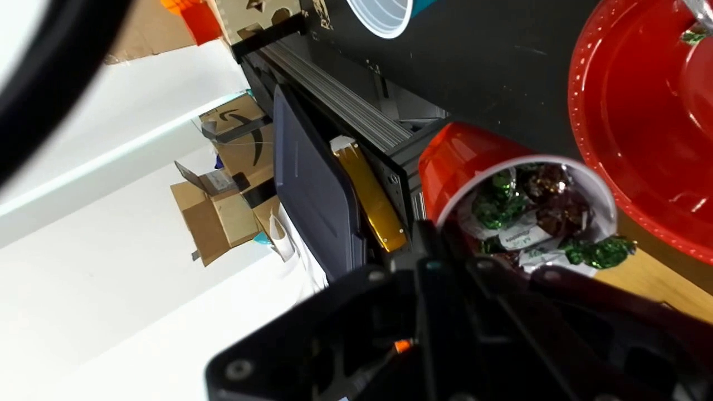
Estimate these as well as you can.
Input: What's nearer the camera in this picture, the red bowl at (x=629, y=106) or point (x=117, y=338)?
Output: Looks like the red bowl at (x=629, y=106).
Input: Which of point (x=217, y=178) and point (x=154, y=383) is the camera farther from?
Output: I'd go with point (x=154, y=383).
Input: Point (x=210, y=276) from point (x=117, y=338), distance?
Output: That's roughly 0.45 metres.
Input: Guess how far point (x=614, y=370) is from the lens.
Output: Maybe 0.08 metres.
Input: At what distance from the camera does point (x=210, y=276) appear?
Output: About 1.68 metres.
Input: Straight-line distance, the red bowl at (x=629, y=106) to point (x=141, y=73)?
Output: Looks like 1.38 metres.
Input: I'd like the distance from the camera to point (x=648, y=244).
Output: Its depth is about 0.33 metres.
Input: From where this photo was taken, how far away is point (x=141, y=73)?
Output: It's about 1.29 metres away.
